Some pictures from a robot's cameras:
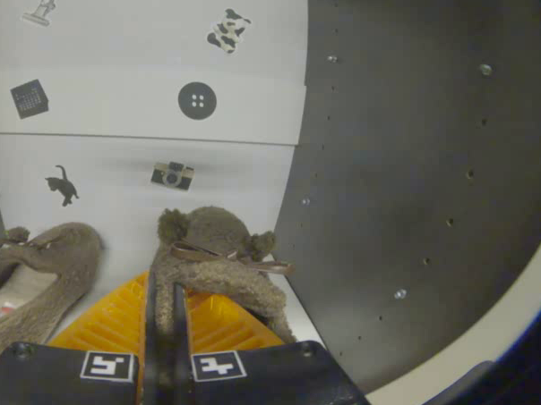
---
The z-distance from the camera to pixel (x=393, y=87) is 6.8 inches.
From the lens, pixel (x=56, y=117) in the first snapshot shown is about 7.8 inches away.
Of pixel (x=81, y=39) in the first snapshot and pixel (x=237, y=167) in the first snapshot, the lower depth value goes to pixel (x=81, y=39) in the first snapshot.
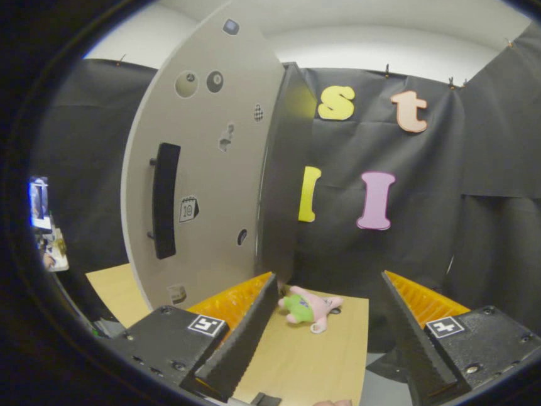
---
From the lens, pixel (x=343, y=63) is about 36.5 inches away.
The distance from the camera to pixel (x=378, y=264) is 33.7 inches.
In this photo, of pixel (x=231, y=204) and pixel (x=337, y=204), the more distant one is pixel (x=337, y=204).
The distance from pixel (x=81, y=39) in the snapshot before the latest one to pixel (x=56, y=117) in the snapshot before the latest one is 3.5 inches.
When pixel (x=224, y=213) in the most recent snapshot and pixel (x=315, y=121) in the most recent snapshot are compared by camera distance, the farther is pixel (x=315, y=121) in the most recent snapshot.
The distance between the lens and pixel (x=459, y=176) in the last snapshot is 25.1 inches.
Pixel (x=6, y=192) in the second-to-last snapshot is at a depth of 8.3 inches.
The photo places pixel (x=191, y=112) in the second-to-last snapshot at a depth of 9.7 inches.
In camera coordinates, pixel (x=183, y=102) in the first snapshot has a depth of 9.4 inches.
